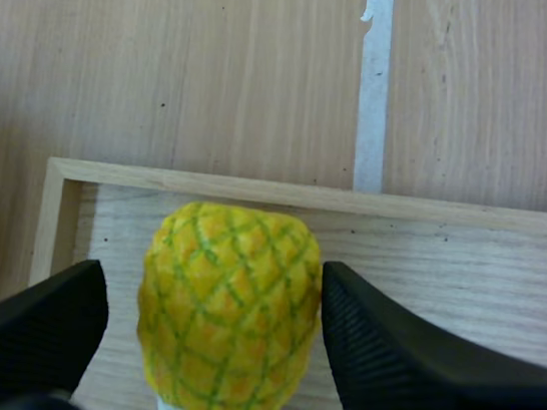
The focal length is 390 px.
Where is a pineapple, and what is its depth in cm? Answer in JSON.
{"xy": [230, 289], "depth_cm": 10.4}
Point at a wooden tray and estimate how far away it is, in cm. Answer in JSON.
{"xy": [485, 272], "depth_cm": 15.0}
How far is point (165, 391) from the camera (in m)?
0.110
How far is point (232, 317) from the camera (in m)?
0.103
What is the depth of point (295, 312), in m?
0.110
